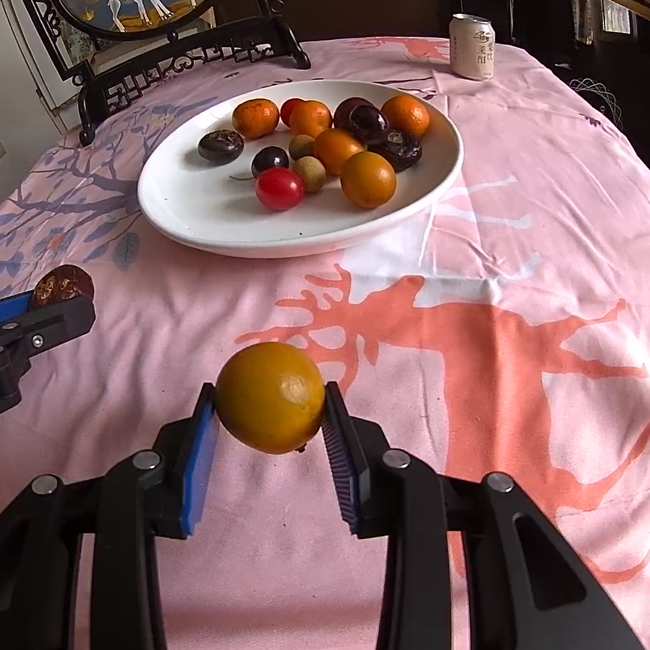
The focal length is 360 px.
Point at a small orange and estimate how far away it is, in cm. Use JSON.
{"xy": [271, 397], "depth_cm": 10.2}
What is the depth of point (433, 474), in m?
0.07
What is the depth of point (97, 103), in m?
0.49
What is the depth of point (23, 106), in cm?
101.5
